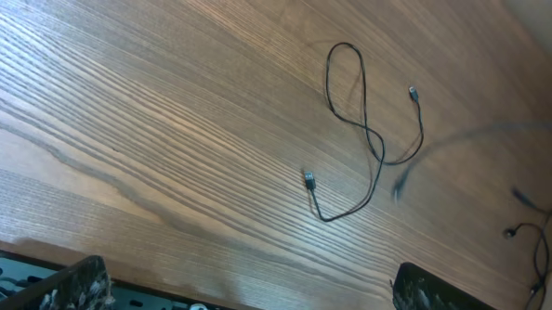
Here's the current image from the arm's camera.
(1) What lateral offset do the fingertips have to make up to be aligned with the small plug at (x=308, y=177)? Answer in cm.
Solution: 8.3 cm to the right
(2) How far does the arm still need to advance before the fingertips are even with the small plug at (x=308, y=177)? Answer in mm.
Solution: 342 mm
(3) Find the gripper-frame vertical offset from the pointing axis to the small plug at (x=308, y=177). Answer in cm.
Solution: 14.7 cm down
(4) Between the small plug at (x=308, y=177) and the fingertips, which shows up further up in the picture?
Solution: the small plug at (x=308, y=177)
